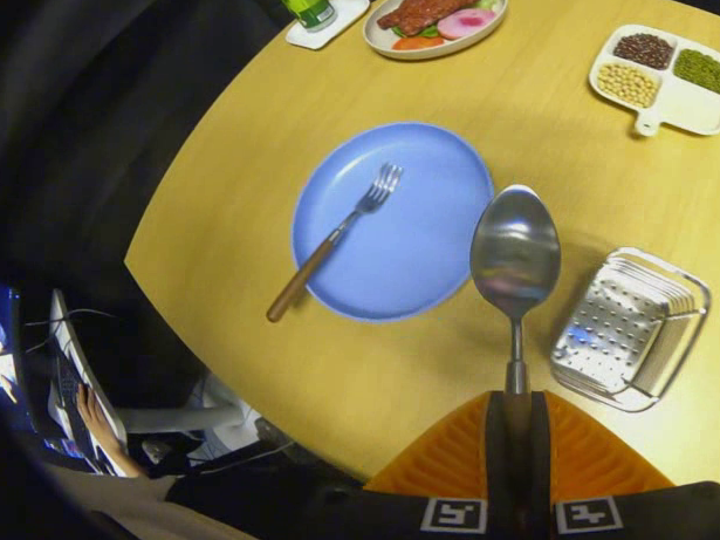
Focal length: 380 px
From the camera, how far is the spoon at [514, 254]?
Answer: 15.0cm
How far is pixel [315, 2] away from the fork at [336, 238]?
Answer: 45.8cm
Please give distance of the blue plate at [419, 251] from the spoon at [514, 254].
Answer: 18.5cm
